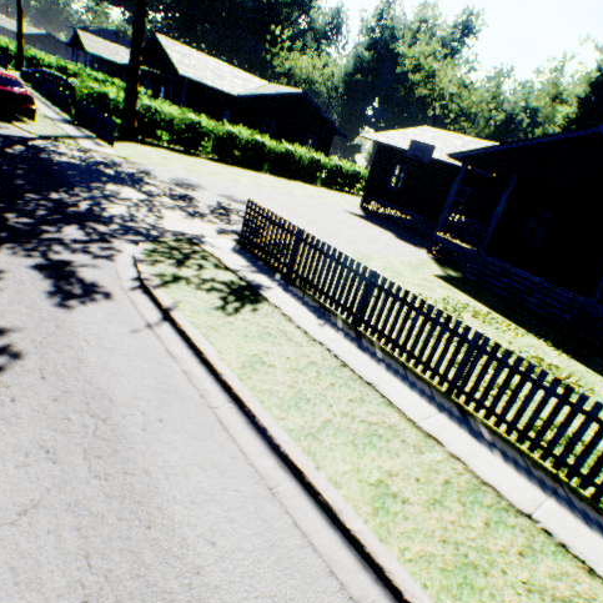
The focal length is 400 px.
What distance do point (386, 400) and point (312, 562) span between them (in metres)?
2.90

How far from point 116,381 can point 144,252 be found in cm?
438

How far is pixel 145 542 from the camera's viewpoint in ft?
10.5

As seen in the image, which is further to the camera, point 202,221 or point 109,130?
point 109,130

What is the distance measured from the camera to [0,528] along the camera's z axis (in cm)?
305

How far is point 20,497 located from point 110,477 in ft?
2.08

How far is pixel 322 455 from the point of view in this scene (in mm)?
4435

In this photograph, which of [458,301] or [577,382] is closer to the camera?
[577,382]

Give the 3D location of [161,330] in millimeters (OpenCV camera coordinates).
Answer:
(-2093, 460, 6270)

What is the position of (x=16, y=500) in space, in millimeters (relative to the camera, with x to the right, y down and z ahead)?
(-2235, 1583, 3282)

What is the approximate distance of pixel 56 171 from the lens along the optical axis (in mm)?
13060

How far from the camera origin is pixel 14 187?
413 inches

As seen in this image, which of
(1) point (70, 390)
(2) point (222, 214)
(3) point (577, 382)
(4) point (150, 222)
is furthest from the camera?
(2) point (222, 214)

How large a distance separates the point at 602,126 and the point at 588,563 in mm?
15012

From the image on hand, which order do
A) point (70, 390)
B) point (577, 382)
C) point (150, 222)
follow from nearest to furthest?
point (70, 390), point (577, 382), point (150, 222)

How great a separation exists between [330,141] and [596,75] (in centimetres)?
3249

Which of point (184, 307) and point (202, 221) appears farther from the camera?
point (202, 221)

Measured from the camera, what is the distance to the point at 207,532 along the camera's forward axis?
11.1 ft

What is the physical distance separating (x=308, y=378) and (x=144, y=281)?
3609 millimetres

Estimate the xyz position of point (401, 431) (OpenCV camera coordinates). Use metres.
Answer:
(1.37, 1.78, 5.23)

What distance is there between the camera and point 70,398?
446cm

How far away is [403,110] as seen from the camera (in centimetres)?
8006

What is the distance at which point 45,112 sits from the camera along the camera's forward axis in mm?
23935
